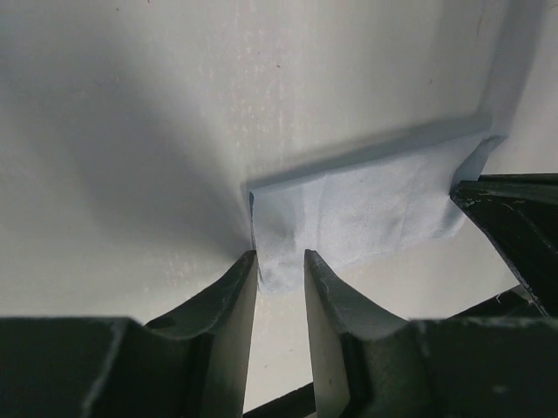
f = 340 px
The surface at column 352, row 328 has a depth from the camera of 6.7 cm.
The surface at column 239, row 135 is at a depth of 11.8 cm.
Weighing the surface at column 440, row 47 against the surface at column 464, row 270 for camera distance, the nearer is the surface at column 440, row 47.
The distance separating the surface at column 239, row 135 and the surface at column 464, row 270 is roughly 21.4 cm.
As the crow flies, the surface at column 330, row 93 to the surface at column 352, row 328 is 8.9 cm.
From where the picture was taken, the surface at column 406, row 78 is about 13.7 cm away.
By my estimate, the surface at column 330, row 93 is 12.6 cm from the camera.
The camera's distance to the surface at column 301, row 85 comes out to 11.9 cm.
